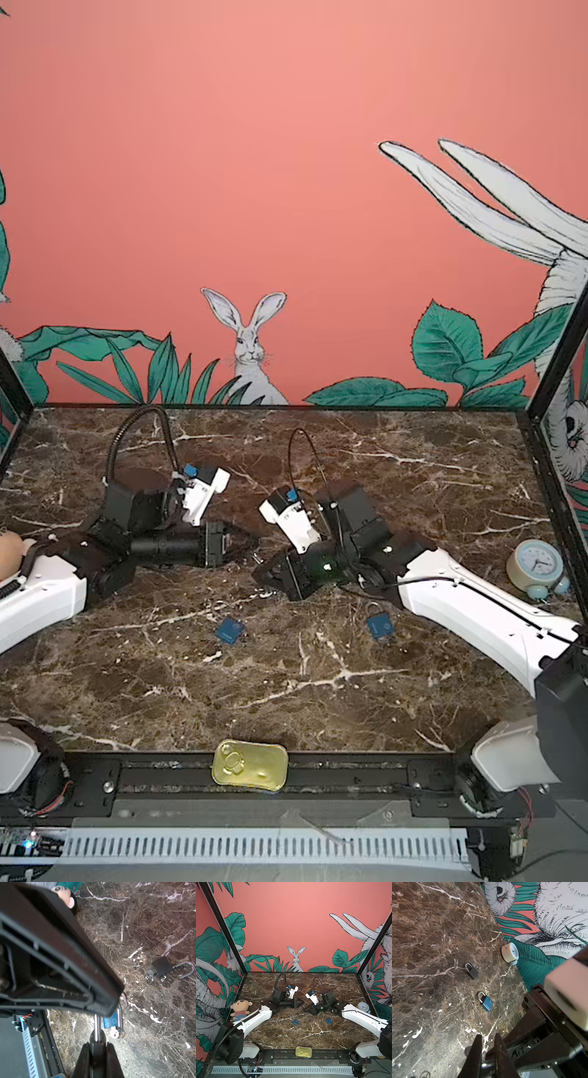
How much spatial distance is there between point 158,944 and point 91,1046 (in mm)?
255

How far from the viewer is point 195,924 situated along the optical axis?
0.763ft

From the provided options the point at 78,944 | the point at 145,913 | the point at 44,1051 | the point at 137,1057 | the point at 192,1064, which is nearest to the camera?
the point at 78,944

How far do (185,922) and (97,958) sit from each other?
10.65 inches

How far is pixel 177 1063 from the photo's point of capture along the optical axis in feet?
0.597

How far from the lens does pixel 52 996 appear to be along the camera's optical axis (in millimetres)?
70

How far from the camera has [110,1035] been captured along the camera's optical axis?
0.820 ft

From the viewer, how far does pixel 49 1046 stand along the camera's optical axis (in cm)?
33.0

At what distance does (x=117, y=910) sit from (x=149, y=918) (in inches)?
4.17

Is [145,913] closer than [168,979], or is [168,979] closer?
[168,979]

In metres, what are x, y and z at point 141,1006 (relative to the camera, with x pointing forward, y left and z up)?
(0.236, -0.090, -0.053)

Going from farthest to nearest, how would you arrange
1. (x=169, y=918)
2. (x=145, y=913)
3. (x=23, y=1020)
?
(x=23, y=1020) > (x=145, y=913) > (x=169, y=918)

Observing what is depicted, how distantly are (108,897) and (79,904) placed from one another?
14.1cm

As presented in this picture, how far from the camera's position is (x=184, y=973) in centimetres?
21.7

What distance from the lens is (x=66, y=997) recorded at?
6.9 cm

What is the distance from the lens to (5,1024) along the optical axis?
493mm

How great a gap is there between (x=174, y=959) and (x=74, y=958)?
0.243 meters

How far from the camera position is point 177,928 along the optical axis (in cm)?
24.8

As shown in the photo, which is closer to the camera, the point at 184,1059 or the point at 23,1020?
the point at 184,1059

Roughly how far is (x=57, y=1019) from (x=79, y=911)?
0.385m

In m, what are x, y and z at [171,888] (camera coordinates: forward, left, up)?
(0.283, -0.173, 0.203)

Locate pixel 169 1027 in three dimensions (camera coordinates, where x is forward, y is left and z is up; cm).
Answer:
(20.3, -12.7, -7.9)

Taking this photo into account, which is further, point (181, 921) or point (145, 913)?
point (145, 913)
